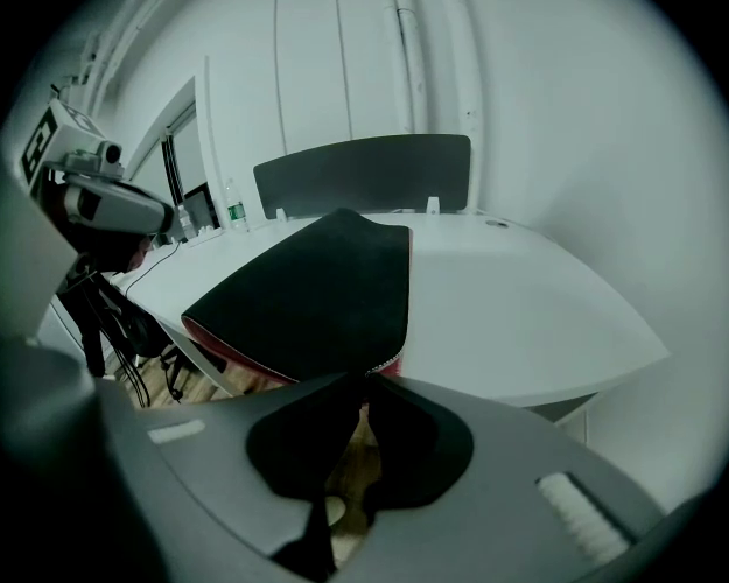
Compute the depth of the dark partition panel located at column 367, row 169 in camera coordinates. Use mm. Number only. 506
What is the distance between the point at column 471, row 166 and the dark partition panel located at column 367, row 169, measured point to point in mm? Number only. 338
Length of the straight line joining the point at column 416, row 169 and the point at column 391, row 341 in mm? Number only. 552
